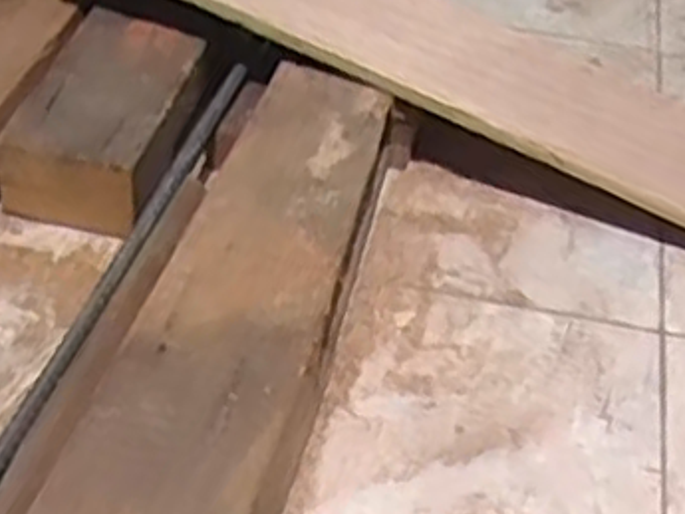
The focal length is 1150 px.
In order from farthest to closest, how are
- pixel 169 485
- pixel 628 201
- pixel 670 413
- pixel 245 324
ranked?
pixel 628 201, pixel 670 413, pixel 245 324, pixel 169 485

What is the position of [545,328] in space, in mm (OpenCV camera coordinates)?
(152, 54, 858)

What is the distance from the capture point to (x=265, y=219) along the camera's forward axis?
807 mm

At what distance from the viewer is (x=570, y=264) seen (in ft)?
2.993

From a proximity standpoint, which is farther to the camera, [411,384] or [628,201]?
[628,201]

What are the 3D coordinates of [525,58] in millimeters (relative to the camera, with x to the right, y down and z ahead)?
(160, -174, 1006)

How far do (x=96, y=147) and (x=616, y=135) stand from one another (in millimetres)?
421

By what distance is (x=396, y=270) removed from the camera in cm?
89.4

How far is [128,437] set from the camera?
666 millimetres

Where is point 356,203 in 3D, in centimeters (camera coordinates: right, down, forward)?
(1.0, -3.9, 83.1)

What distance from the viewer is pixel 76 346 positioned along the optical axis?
30.10 inches

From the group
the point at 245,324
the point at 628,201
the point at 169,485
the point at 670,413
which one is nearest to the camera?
the point at 169,485

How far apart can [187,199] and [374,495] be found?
10.85 inches

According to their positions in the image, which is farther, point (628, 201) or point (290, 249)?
point (628, 201)

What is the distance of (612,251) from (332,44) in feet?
0.929

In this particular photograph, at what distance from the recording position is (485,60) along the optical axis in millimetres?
973

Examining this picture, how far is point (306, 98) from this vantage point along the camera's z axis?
929 millimetres

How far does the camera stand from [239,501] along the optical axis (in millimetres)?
644

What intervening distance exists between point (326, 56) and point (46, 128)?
23.2 cm

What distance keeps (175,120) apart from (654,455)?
0.458m

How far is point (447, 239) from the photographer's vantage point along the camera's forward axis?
92.7 centimetres

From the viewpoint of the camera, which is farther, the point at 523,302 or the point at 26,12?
the point at 26,12

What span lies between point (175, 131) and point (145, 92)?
0.130 feet
